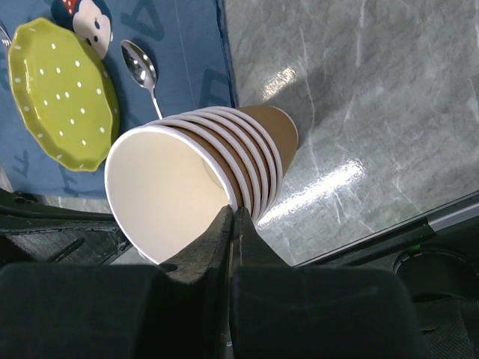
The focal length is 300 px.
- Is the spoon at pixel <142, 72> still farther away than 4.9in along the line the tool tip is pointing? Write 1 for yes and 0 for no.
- 1
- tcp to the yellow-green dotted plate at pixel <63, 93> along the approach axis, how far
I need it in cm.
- About 25.5cm.
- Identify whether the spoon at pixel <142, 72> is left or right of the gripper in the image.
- Left.
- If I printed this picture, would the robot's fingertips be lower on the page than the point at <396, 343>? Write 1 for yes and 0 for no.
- 0.
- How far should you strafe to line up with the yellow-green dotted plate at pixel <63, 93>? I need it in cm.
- Left by 24.1cm.
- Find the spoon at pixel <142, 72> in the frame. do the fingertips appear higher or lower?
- Lower.
